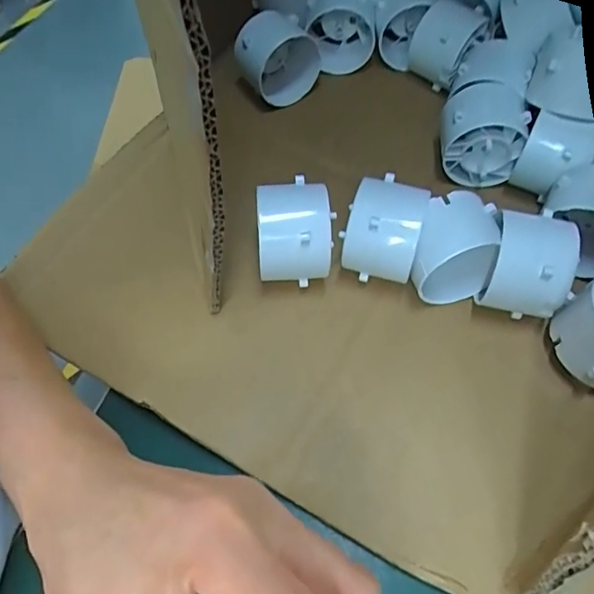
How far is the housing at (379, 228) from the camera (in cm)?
27.8
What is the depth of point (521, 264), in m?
0.250
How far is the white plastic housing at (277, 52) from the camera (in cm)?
35.4
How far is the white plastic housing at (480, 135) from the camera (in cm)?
31.7
